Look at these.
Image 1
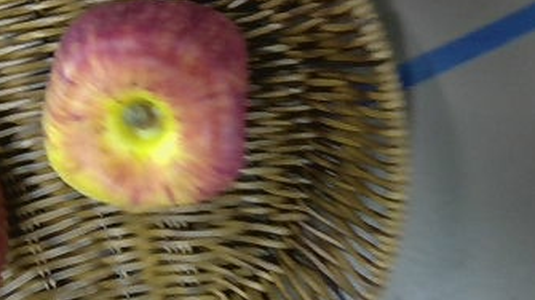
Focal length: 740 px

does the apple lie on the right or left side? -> Left.
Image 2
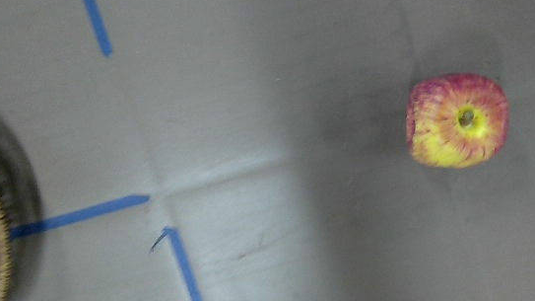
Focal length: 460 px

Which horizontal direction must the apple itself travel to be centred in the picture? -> Left.
